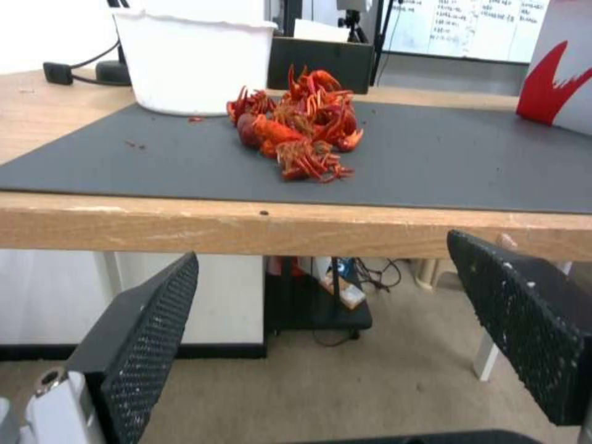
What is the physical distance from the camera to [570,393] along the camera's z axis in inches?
2.57

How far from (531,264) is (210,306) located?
1060mm

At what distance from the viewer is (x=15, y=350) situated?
1.106m

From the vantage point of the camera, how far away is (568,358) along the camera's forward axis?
6.4 centimetres

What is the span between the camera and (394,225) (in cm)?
18.8

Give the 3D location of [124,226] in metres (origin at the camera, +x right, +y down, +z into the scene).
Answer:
(-0.104, 0.001, 0.180)

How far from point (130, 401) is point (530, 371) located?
0.334 feet

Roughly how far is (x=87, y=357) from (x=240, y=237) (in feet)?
0.384

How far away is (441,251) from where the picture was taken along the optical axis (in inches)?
7.77

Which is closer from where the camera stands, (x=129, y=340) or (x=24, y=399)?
(x=129, y=340)

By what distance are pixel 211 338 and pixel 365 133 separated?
93.0cm

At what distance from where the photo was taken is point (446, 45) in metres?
2.525

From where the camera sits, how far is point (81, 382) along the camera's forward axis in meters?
0.065

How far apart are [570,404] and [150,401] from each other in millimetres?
104

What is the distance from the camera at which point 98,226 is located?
7.07 inches

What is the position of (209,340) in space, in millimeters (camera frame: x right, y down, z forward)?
(-319, 322, 1105)

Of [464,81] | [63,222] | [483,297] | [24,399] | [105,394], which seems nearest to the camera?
[105,394]

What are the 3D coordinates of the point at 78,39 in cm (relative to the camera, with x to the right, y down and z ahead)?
(-53.4, -33.8, 72.0)

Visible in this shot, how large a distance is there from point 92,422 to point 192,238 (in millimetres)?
122

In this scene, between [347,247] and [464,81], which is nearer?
[347,247]

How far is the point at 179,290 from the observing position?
0.331ft

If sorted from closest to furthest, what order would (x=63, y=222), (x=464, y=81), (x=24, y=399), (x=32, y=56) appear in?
(x=63, y=222), (x=32, y=56), (x=24, y=399), (x=464, y=81)

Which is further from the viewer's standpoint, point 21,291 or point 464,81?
point 464,81
